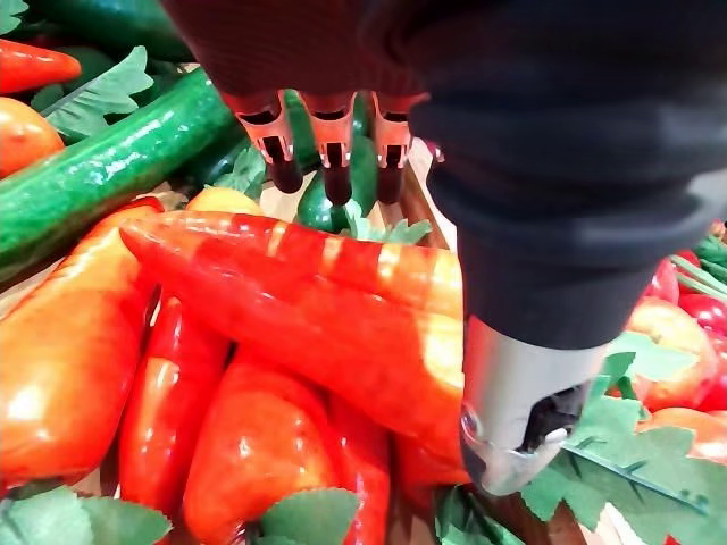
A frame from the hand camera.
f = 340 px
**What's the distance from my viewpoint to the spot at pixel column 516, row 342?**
about 0.062 m

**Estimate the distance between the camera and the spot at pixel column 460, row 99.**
about 0.049 m

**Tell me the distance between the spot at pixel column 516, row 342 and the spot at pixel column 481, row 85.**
about 0.042 m

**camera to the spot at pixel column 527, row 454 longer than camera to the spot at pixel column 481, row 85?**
yes

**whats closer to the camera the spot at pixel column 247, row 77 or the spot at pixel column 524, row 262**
the spot at pixel column 524, row 262

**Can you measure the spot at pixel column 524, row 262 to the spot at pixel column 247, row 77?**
about 0.076 m

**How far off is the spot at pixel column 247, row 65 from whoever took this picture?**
about 0.078 m

